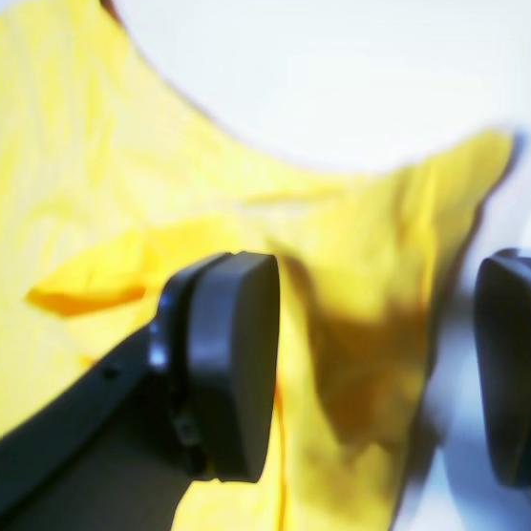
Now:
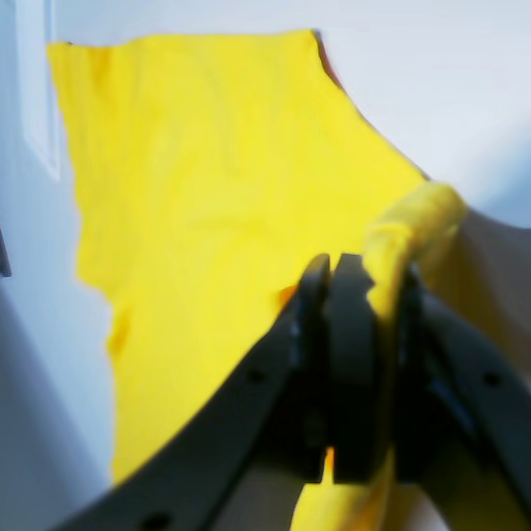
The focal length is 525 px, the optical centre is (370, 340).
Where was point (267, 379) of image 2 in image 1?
on the gripper
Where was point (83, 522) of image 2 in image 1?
on the gripper
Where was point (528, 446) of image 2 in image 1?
on the gripper
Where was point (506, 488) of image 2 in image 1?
on the gripper
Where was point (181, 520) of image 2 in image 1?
on the gripper
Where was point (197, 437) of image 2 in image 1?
on the gripper
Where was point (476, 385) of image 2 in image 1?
on the gripper
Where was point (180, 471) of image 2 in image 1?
on the gripper
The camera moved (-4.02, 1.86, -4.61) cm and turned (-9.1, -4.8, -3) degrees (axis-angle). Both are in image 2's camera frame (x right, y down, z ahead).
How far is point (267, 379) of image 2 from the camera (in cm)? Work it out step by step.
In image 1: it moves with the camera, so can't triangulate
Estimated depth ≈ 8.5 cm
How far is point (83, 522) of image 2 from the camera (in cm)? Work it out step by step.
In image 1: it moves with the camera, so can't triangulate
Estimated depth ≈ 5.8 cm
